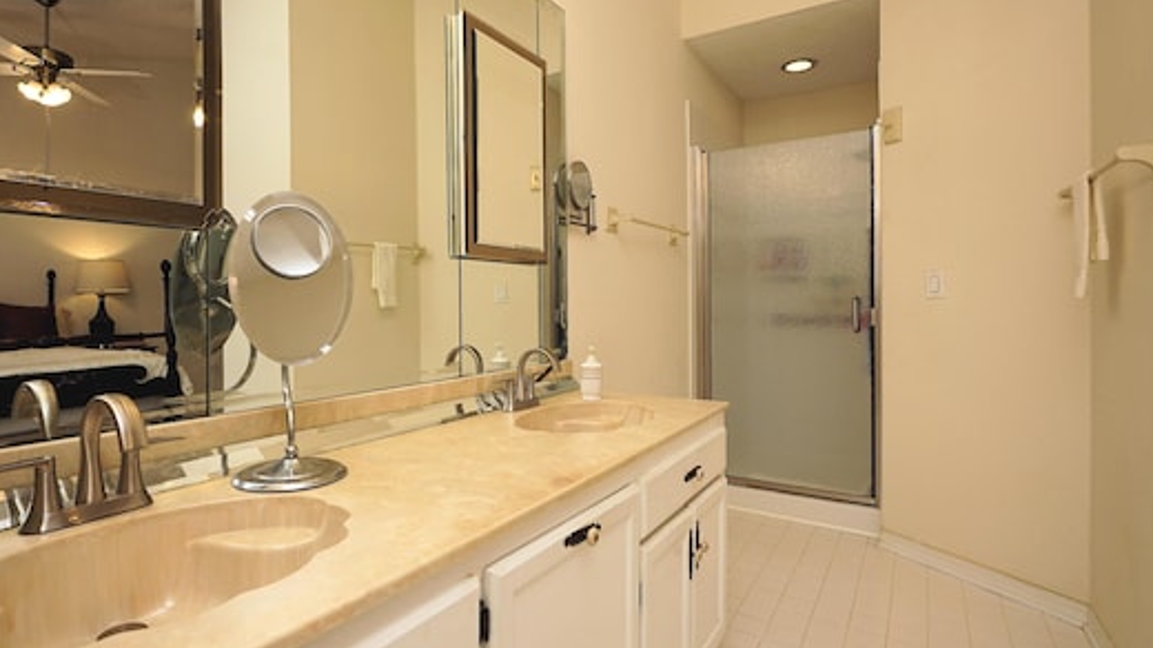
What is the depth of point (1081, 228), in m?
1.66
